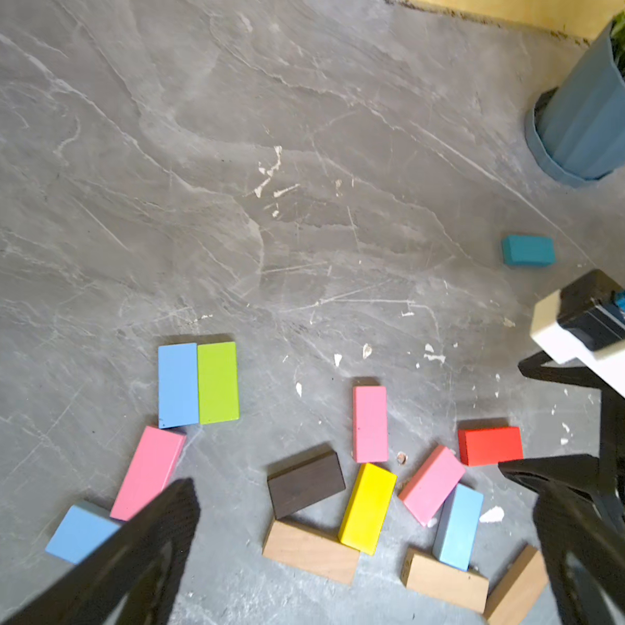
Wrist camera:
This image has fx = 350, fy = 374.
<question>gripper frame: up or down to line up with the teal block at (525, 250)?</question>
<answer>Down</answer>
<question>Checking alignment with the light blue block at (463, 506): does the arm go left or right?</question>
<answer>Right</answer>
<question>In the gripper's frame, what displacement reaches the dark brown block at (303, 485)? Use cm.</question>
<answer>Left by 4.6 cm, down by 16.6 cm, forward by 13.0 cm</answer>
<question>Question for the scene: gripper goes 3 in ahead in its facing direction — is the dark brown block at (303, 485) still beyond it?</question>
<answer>Yes</answer>
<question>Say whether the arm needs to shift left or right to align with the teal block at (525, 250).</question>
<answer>Right</answer>
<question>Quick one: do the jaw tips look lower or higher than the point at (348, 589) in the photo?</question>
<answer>Higher</answer>
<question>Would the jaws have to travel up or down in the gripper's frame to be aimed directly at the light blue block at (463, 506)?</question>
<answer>Down</answer>
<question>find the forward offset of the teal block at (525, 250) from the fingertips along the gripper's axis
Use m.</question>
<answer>0.320 m</answer>
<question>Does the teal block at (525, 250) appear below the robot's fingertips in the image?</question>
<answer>No</answer>
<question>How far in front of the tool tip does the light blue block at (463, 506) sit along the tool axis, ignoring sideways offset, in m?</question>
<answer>0.141 m</answer>
